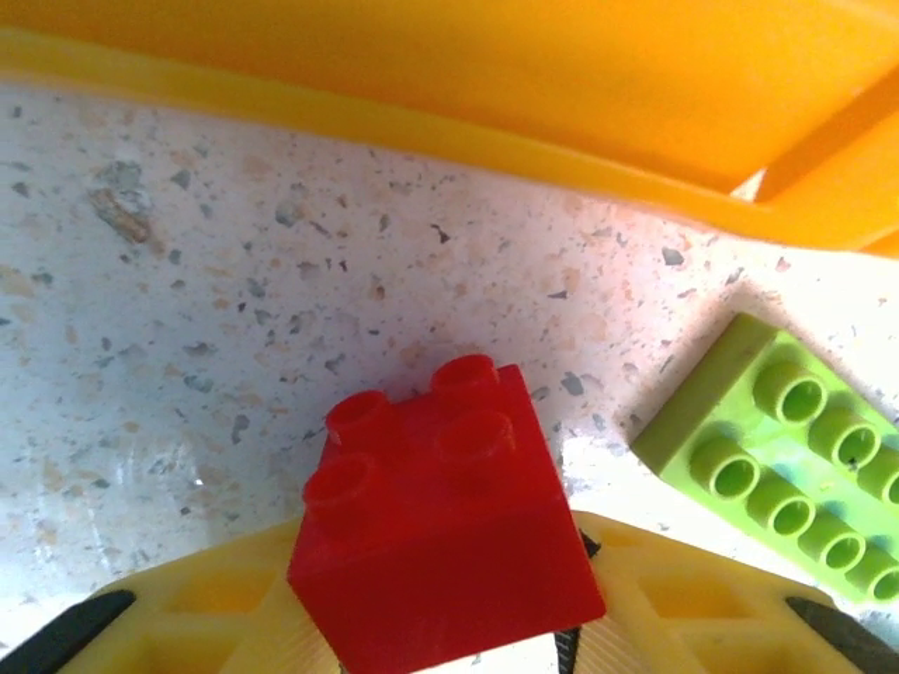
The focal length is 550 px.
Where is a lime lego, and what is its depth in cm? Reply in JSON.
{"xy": [788, 450], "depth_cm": 9.4}
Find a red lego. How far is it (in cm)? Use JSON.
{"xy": [443, 534], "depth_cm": 6.0}
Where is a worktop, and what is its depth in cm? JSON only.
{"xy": [210, 311], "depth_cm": 7.8}
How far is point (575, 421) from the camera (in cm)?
9.6
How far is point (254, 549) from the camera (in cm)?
7.3
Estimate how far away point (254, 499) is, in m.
0.09
